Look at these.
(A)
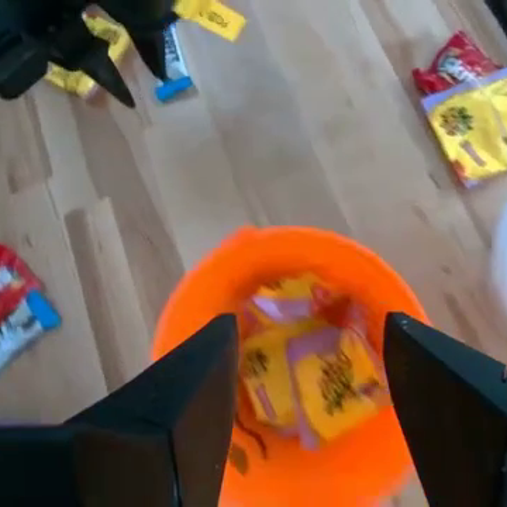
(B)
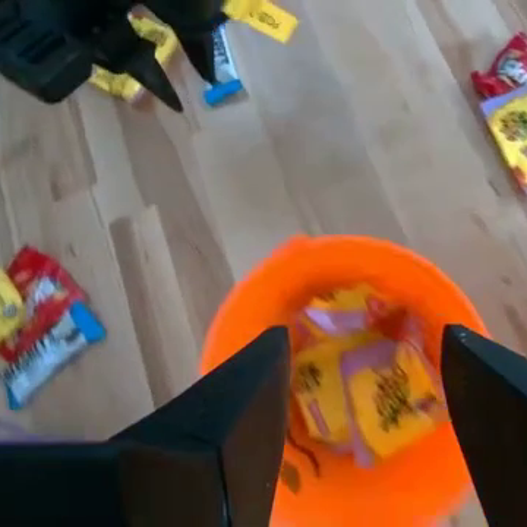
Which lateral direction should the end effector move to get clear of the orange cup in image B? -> left
